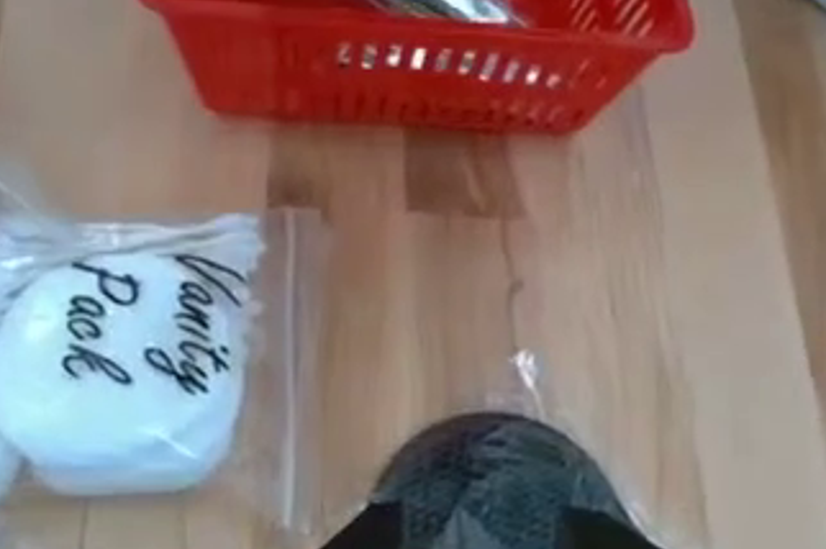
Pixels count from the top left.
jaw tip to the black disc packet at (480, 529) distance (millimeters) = 115
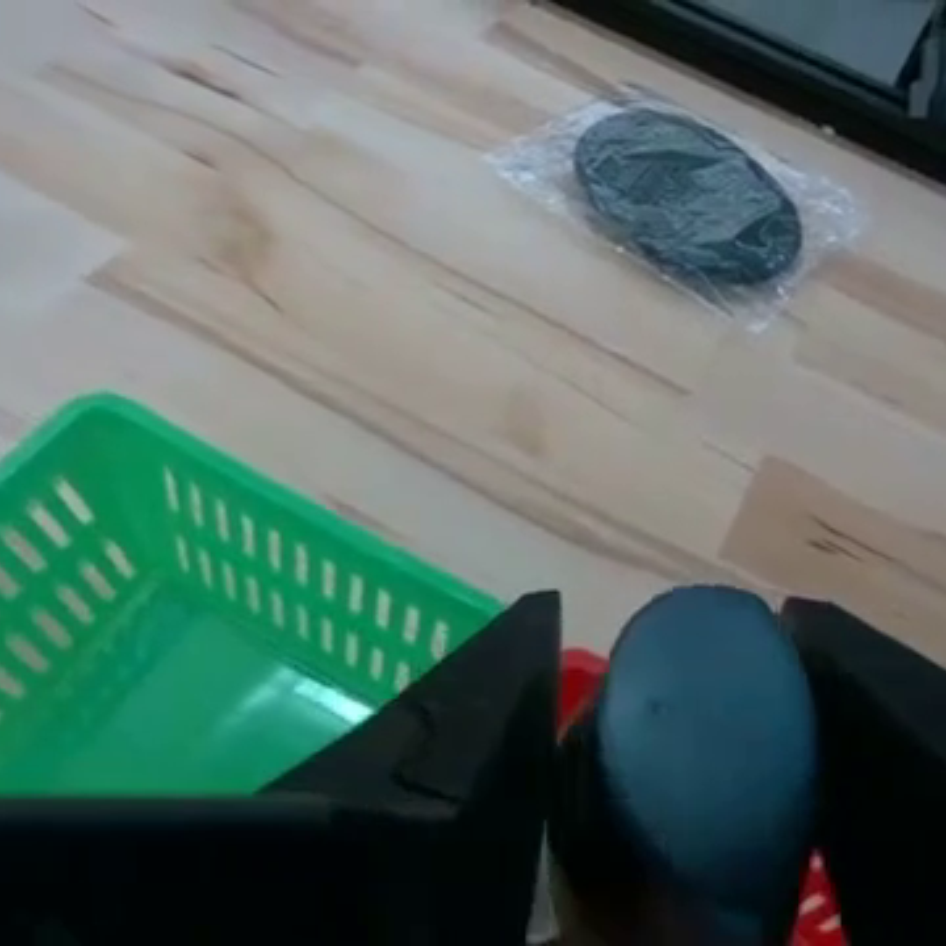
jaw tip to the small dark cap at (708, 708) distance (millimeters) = 29
